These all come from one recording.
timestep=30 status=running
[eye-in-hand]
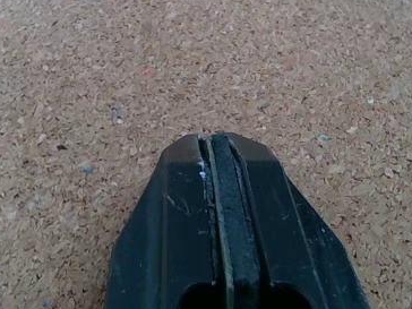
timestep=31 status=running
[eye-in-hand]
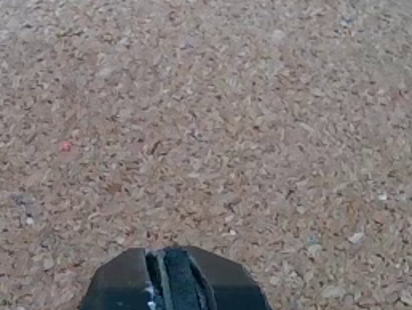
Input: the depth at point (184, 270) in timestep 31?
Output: ~90 millimetres
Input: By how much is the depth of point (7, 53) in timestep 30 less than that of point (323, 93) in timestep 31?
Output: 22 millimetres
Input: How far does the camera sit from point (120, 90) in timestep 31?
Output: ~143 millimetres
